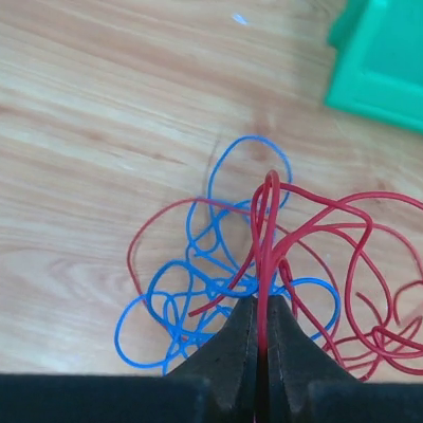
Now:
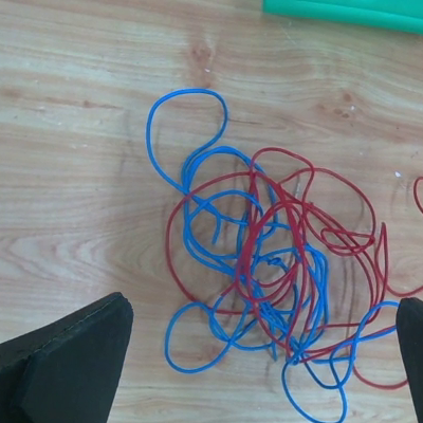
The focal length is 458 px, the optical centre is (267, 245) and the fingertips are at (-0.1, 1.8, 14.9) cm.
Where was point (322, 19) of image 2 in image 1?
[371, 119]
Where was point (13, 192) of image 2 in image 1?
[78, 222]
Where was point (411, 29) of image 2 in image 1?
out of view
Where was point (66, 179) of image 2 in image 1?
[126, 217]
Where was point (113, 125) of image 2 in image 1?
[176, 177]
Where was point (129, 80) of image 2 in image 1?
[197, 142]
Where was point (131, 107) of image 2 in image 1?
[194, 165]
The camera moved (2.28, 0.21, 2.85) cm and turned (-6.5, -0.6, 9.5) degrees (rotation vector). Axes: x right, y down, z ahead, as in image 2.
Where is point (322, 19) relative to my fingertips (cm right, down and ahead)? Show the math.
In image 1: (371, 119)
Lens distortion: small
Without the rotation = (371, 119) rotated by (6.5, 0.6, -9.5) degrees = (353, 44)
Parallax in x = 353 - 322 = 31 px
Pixels from centre = 353 - 267 = 86 px
Depth = (focal length × move right - pixels from centre × move ahead) / parallax = (458 × 2.28 - 86 × 2.85) / 31 = (1044.24 - 245.1) / 31 = 799.14 / 31 = 25.8 cm
Right of the camera = (x - centre x) × depth / focal length = (322 - 267) × 25.8 / 458 = 3.1 cm
Down from the camera = (y - centre y) × depth / focal length = (19 - 245) × 25.8 / 458 = -12.7 cm
From the fingertips = (right, down, depth) - fingertips = (3.1, -12.7, 25.8) - (-0.1, 1.8, 14.9) = (3.2, -14.5, 10.9) cm
Would the fingertips close on that exact spot? no
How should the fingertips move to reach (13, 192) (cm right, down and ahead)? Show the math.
In image 1: (78, 222)
Lens distortion: small
Without the rotation = (78, 222) rotated by (6.5, 0.6, -9.5) degrees = (77, 201)
Parallax in x = 77 - 13 = 64 px
Pixels from centre = 77 - 267 = -190 px
Depth = (focal length × move right - pixels from centre × move ahead) / parallax = (458 × 2.28 - (-190) × 2.85) / 64 = (1044.24 - (-541.5)) / 64 = 1585.74 / 64 = 24.8 cm
Right of the camera = (x - centre x) × depth / focal length = (13 - 267) × 24.8 / 458 = -13.8 cm
Down from the camera = (y - centre y) × depth / focal length = (192 - 245) × 24.8 / 458 = -2.9 cm
From the fingertips = (right, down, depth) - fingertips = (-13.8, -2.9, 24.8) - (-0.1, 1.8, 14.9) = (-13.7, -4.7, 9.9) cm
Would the fingertips close on that exact spot? no
